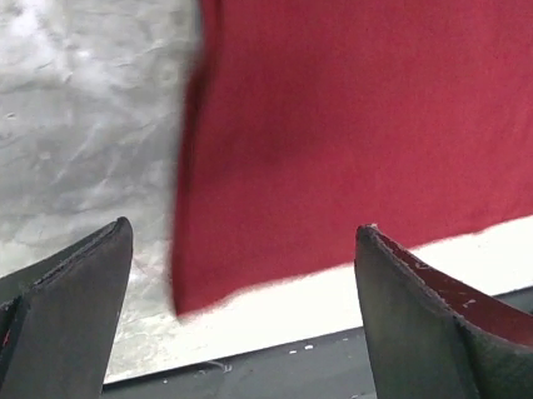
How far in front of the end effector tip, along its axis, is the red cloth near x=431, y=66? Looks like 0.078 m.
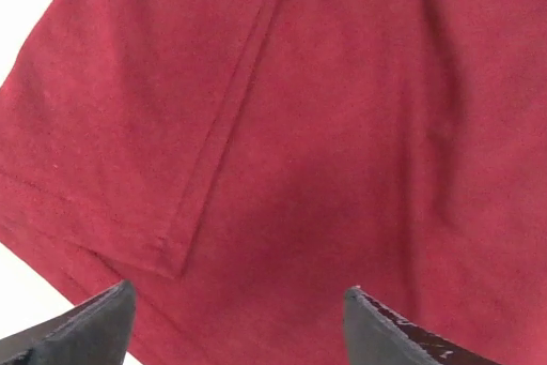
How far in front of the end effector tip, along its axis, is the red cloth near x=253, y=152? Looks like 0.104 m.
